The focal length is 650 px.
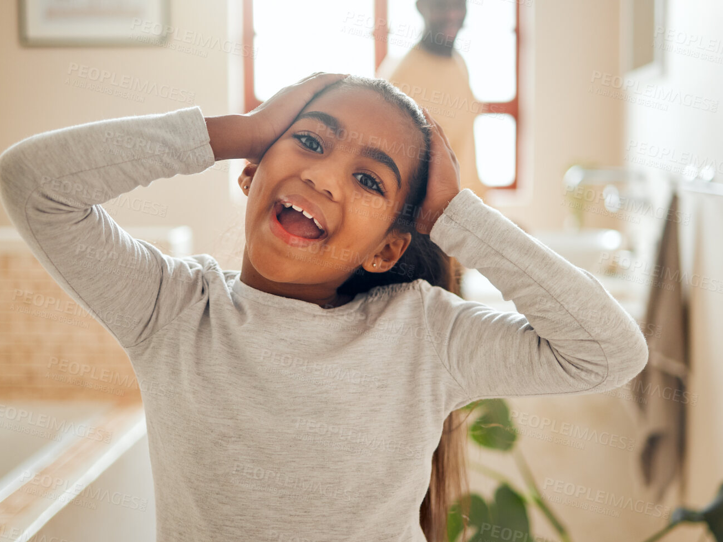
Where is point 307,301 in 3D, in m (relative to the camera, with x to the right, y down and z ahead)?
(-0.06, 0.04, 0.75)

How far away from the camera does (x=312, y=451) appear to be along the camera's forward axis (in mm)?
656

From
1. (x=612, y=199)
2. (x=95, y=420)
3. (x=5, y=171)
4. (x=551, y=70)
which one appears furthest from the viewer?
(x=551, y=70)

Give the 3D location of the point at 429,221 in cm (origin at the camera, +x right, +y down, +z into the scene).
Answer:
(7, -5, 71)

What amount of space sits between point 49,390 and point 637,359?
134 cm

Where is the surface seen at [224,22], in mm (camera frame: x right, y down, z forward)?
(-552, -999, 2607)

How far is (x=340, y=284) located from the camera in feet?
2.57

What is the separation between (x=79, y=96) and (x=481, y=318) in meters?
2.01

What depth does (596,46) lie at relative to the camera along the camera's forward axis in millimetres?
2788

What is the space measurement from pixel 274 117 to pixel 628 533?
1525 millimetres

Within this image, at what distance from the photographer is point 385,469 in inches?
26.5

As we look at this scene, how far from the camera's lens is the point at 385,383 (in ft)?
2.25

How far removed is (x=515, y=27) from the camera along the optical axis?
9.57ft

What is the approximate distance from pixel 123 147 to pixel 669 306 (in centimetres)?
143

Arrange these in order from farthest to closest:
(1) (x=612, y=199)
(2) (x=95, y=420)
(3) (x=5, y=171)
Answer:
(1) (x=612, y=199), (2) (x=95, y=420), (3) (x=5, y=171)

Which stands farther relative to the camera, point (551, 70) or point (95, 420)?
point (551, 70)

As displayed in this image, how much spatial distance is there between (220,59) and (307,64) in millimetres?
380

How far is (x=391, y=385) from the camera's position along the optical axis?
27.1 inches

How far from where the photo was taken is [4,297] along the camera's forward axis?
58.7 inches

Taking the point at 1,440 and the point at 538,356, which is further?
the point at 1,440

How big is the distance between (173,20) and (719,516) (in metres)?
2.38

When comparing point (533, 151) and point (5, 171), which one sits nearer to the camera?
point (5, 171)

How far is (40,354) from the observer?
1513 mm
